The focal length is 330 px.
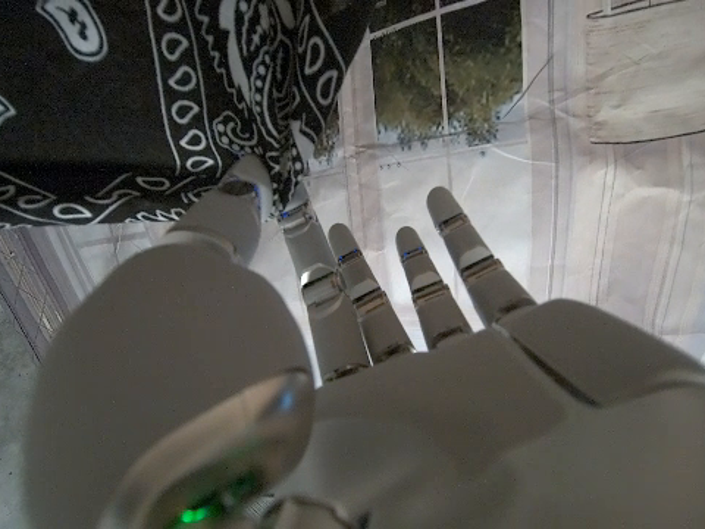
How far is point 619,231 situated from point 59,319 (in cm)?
87.9

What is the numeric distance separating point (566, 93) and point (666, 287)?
0.701ft

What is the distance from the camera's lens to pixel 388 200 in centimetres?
36.4

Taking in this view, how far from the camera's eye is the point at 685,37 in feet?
0.973

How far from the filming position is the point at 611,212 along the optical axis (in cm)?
32.7

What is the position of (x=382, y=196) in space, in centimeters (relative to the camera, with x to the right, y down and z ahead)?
(3.4, -7.0, 36.6)

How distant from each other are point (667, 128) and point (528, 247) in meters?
0.153

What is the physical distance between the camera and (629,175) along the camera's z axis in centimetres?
31.5

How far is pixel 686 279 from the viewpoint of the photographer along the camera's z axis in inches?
13.07

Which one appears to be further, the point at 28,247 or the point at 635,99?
the point at 28,247

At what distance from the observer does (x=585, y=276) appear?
1.156 ft

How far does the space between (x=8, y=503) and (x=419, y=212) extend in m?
1.027

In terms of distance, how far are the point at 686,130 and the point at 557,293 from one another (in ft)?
0.579

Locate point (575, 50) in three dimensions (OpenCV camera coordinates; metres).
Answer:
(0.210, -0.185, 0.311)

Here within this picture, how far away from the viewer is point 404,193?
35.9 centimetres

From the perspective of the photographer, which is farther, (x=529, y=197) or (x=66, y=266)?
(x=66, y=266)

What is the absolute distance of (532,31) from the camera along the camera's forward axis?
314 millimetres

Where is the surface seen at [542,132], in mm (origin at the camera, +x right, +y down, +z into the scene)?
(187, -119, 323)

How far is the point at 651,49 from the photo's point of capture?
301 mm

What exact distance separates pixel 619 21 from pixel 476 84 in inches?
5.11

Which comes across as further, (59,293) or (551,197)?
(59,293)
